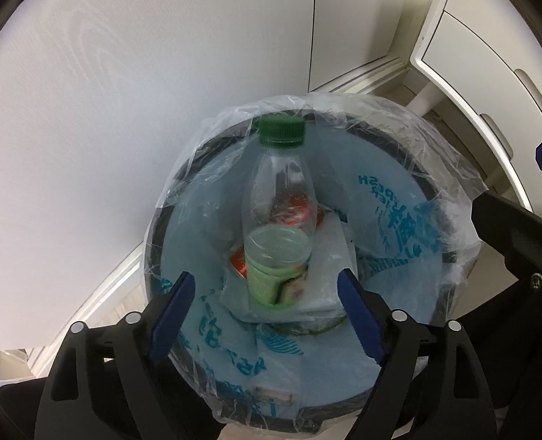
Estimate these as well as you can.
Prompt: Locate the round trash bin with one point.
Response: [440, 266]

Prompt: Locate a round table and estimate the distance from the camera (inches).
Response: Not found.

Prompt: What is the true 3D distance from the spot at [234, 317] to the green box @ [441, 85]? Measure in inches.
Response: Not in this picture.

Prompt: How far does the spot at [196, 342] lie from the point of view of this shot? Measure in inches.
Response: 5.9

Prompt: Compute the depth of the spot at [223, 192] in camera coordinates. Measure in inches.
Response: 7.8

